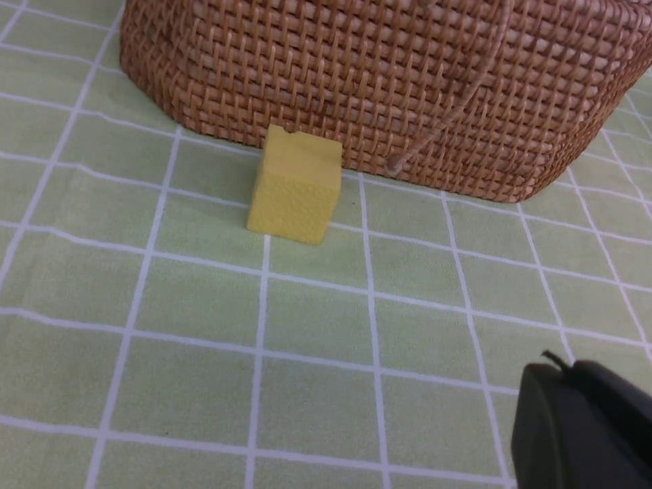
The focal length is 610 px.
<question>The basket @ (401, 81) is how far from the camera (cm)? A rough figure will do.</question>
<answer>28</answer>
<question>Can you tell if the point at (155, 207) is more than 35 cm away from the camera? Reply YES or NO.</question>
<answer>NO</answer>
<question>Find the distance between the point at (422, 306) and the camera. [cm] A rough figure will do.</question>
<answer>29</answer>
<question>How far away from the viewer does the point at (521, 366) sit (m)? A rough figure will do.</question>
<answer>0.28</answer>
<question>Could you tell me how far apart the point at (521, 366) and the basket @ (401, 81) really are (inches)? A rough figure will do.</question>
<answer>6</answer>
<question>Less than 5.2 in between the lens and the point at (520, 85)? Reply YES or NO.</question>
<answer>NO</answer>
